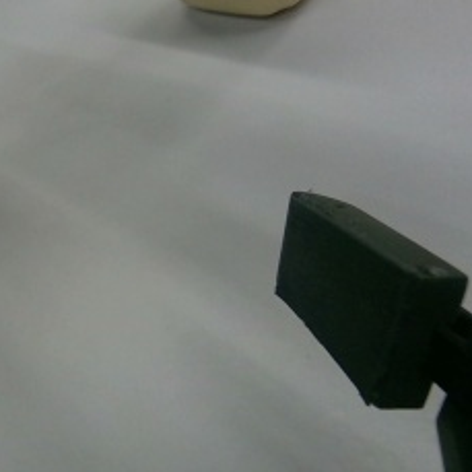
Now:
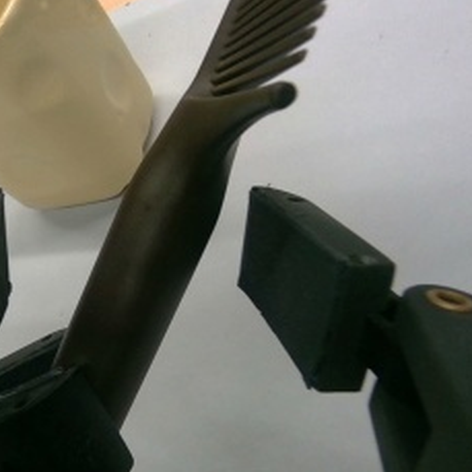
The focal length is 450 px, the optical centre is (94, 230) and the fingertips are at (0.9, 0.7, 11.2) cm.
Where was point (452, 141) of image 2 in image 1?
out of view
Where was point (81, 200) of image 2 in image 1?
[232, 10]
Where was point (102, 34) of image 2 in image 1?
out of view
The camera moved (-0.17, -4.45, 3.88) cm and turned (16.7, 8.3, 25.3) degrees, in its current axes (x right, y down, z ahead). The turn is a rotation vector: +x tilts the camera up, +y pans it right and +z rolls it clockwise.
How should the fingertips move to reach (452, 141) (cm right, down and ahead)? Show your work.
In image 1: out of view, so can't triangulate
Depth by eye: about 16.6 cm
Right of the camera: about 13.4 cm
Down from the camera: about -3.3 cm
Offset = (right, down, depth) - fingertips = (13.4, -3.3, 16.6) - (0.9, 0.7, 11.2) = (12.5, -4.0, 5.4) cm
Between the fingers? no
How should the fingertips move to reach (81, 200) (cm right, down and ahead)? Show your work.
In image 1: (232, 10)
Lens distortion: small
Without the rotation = (232, 10) rotated by (-16.7, -8.3, -25.3) degrees = (88, 136)
Shift in y = 136 - 200 = -64 px
Pixels from centre = 136 - 230 = -94 px
Depth = (focal length * move down - pixels from centre * move ahead) / shift = (450 * (-4.45) - (-94) * 3.88) / (-64) = (-2002.5 - (-364.72)) / (-64) = -1637.78 / (-64) = 25.6 cm
Right of the camera = (x - centre x) * depth / focal length = (81 - 94) * 25.6 / 450 = -0.7 cm
Down from the camera = (y - centre y) * depth / focal length = (200 - 230) * 25.6 / 450 = -1.7 cm
Offset = (right, down, depth) - fingertips = (-0.7, -1.7, 25.6) - (0.9, 0.7, 11.2) = (-1.6, -2.4, 14.4) cm
Between the fingers? no
